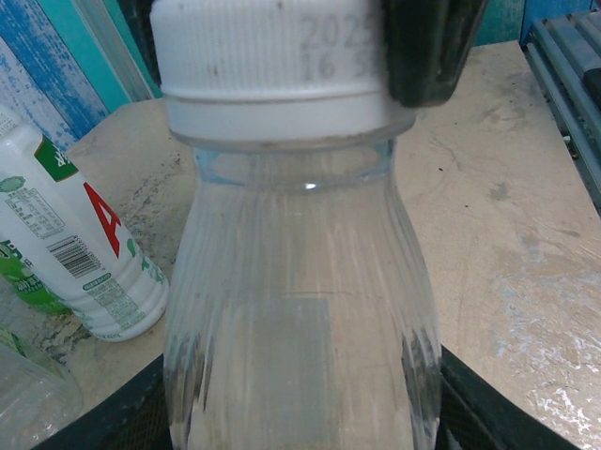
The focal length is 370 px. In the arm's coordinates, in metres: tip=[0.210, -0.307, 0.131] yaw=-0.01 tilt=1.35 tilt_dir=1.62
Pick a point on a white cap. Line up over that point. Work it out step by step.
White cap: pixel (257, 70)
Going straight down, the gripper lands at: (304, 352)
Offset right in the picture ≈ 0.014 m (measured parallel to the ground, though from here the point appears left of the landing spot)
Offset up in the picture ≈ -0.007 m (measured parallel to the ground, though from here the point appears above the landing spot)
Picture right, in the arm's axes = (cos(yaw), sin(yaw)) = (cos(-0.01), sin(-0.01)) = (1.000, -0.010)
Picture up, in the arm's axes = (-sin(yaw), cos(yaw)) = (0.010, 1.000)
Move = offset right × picture right + offset up × picture up = 0.014 × (1.000, -0.010) + (-0.007) × (0.010, 1.000) = (0.014, -0.007) m
New position = tip + move = (0.210, -0.307) + (0.014, -0.007) = (0.224, -0.314) m
Length of the move = √(0.014² + (-0.007)²) = 0.016 m
Lined up before the move (within 0.02 m)? 0.016 < 0.02, so yes
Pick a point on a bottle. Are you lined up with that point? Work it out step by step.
Bottle: pixel (82, 252)
Going straight down, the gripper lands at: (304, 352)
Offset right in the picture ≈ -0.149 m
Offset up in the picture ≈ 0.108 m
Picture right, in the arm's axes = (cos(yaw), sin(yaw)) = (cos(-0.01), sin(-0.01)) = (1.000, -0.010)
Picture up, in the arm's axes = (-sin(yaw), cos(yaw)) = (0.010, 1.000)
Move = offset right × picture right + offset up × picture up = -0.149 × (1.000, -0.010) + 0.108 × (0.010, 1.000) = (-0.148, 0.109) m
New position = tip + move = (0.210, -0.307) + (-0.148, 0.109) = (0.062, -0.198) m
Length of the move = √((-0.148)² + 0.109²) = 0.184 m
Lined up (within 0.02 m)? 0.184 ≥ 0.02, so no
